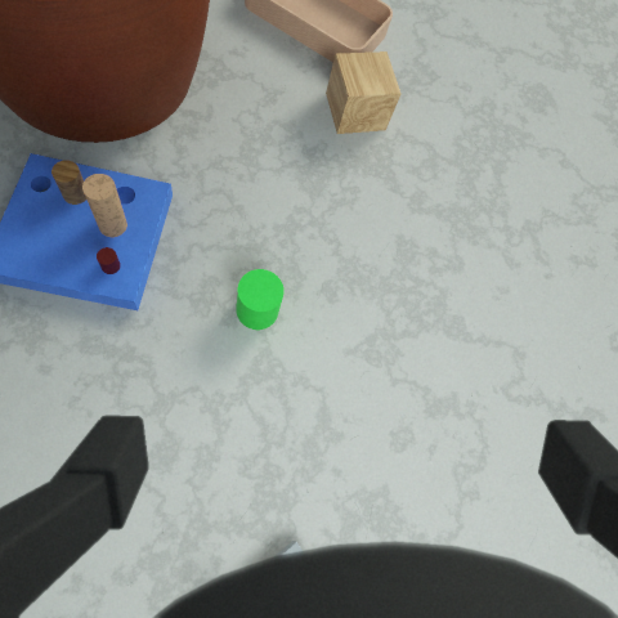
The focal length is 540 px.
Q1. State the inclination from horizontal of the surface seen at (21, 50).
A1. 87 deg

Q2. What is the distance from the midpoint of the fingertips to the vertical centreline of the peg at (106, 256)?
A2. 7.8 inches

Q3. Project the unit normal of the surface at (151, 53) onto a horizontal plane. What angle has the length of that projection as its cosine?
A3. 5 deg

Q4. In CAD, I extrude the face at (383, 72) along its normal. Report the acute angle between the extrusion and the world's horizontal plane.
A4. 90 deg

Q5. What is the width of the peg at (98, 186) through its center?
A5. 0.8 inches

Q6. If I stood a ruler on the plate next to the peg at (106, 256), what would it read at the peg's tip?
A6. 0.6 inches

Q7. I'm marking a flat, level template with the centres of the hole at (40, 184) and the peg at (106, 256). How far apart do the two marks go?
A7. 3.5 inches

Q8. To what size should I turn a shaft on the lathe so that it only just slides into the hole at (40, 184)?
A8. 0.6 inches

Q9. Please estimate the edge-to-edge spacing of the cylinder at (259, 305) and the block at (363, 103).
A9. 6.8 inches

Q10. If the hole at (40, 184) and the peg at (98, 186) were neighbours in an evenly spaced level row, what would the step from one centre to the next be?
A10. 2.6 inches

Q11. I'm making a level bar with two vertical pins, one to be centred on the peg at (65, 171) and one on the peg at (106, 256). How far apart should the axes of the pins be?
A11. 2.7 inches

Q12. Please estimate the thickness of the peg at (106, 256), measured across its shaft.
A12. 0.5 inches

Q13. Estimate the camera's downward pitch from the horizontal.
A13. 67 deg

